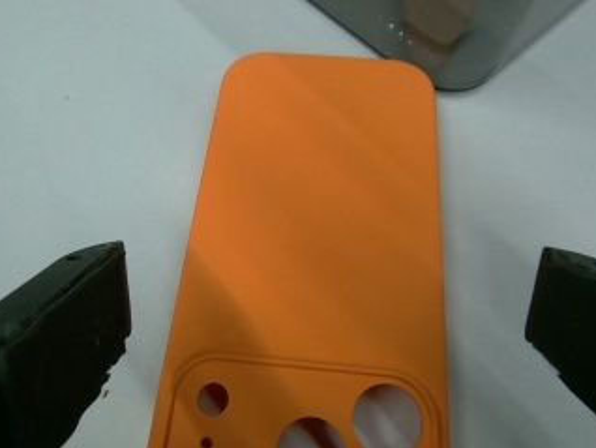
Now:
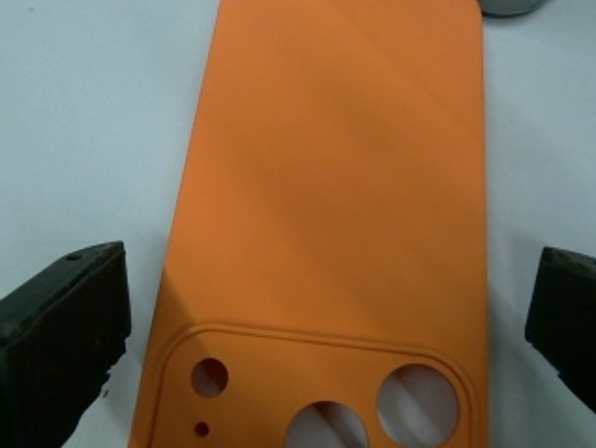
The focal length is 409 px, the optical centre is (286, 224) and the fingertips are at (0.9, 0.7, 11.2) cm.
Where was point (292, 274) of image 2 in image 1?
[283, 306]
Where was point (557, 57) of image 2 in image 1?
[503, 122]
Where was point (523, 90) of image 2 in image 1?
[476, 151]
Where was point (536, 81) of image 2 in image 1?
[487, 143]
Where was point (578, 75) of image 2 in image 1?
[522, 137]
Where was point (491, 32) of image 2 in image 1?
[446, 103]
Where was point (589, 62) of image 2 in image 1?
[531, 126]
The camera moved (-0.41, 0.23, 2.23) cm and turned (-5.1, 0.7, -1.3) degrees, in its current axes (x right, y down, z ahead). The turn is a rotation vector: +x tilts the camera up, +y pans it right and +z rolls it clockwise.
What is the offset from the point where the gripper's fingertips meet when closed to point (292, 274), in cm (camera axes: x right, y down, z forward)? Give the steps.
In image 1: (283, 306)
Lens distortion: small, but the parallax is too slight for a reliable depth
Depth ≈ 9.1 cm
Right of the camera = (x - centre x) × depth / focal length = (292 - 286) × 9.1 / 409 = 0.1 cm
Down from the camera = (y - centre y) × depth / focal length = (274 - 224) × 9.1 / 409 = 1.1 cm
From the fingertips = (right, down, depth) - fingertips = (0.1, 1.1, 9.1) - (0.9, 0.7, 11.2) = (-0.8, 0.4, -2.1) cm
Between the fingers? yes
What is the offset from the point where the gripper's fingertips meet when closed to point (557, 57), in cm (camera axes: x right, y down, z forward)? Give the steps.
In image 1: (503, 122)
Lens distortion: small
With the camera's turn undone = (503, 122) rotated by (5.1, -0.7, 1.3) degrees = (505, 88)
Disparity in x = 505 - 557 = -52 px
Pixels from centre = 505 - 286 = 219 px
Depth = (focal length × move right - pixels from centre × move ahead) / disparity = (409 × (-0.41) - 219 × 2.23) / (-52) = (-167.69 - 488.37) / (-52) = -656.06 / (-52) = 12.6 cm
Right of the camera ≈ 8.5 cm
Down from the camera ≈ -5.2 cm
From the fingertips = (right, down, depth) - fingertips = (8.5, -5.2, 12.6) - (0.9, 0.7, 11.2) = (7.6, -5.9, 1.4) cm
Between the fingers? no
